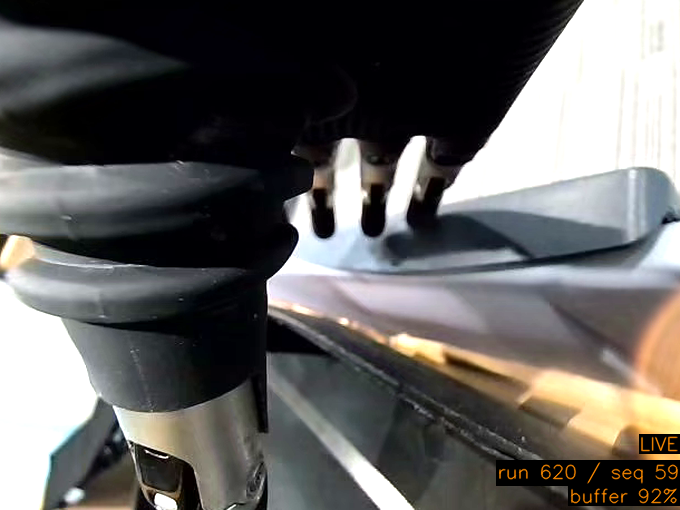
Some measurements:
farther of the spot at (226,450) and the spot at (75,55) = The spot at (226,450)
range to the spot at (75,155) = 6 cm
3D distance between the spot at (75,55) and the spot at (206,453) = 11 cm
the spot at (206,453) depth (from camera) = 10 cm
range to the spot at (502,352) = 12 cm
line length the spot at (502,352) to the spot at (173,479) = 12 cm
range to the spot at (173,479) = 10 cm
